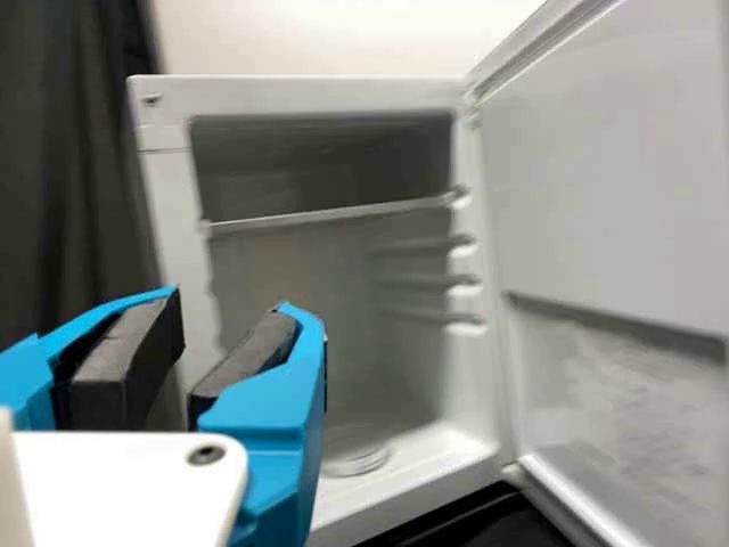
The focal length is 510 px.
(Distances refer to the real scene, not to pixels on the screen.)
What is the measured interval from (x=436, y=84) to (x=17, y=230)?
0.461 metres

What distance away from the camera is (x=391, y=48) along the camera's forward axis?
69.8 cm

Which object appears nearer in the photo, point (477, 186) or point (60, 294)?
point (477, 186)

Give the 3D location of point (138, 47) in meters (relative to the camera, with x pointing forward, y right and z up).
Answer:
(0.656, -0.283, 0.283)

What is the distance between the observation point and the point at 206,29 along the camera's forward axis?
68.0 centimetres

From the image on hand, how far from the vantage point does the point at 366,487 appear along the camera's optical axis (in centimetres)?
42.0

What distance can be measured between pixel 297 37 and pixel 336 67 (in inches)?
2.54

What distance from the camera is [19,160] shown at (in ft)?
1.855

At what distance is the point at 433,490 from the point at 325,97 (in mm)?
335

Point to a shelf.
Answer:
(332, 215)

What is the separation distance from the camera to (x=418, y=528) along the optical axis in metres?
0.446

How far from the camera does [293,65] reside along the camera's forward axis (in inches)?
27.23

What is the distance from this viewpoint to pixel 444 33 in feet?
2.301

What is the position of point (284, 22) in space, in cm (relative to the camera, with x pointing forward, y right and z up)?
(68.7, -10.2, 32.9)

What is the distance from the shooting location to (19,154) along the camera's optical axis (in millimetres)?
566

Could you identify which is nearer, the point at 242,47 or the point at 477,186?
the point at 477,186

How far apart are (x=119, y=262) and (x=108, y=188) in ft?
0.295
